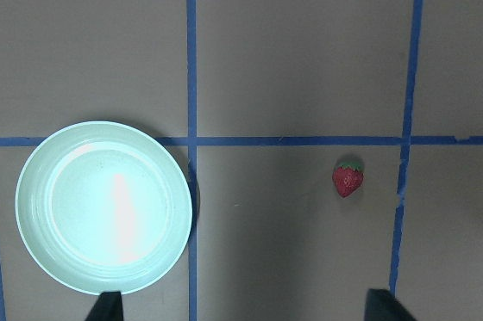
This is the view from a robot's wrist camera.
fingertip plane to the plate at column 104, row 202:
30.5 cm
the plate at column 104, row 202 side relative to gripper (left/right):
left
